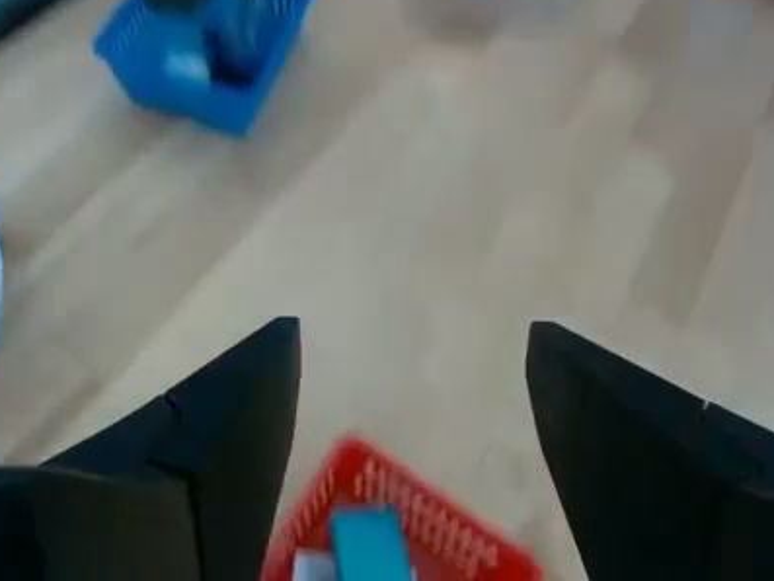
How far to the side of the end effector does the red basket at (457, 550) lie? (Unit: cm)
Answer: right 4.3
How far must the end effector move forward until its tips are level with the red basket at (457, 550)? (Unit: cm) Number only.
Answer: 15.1
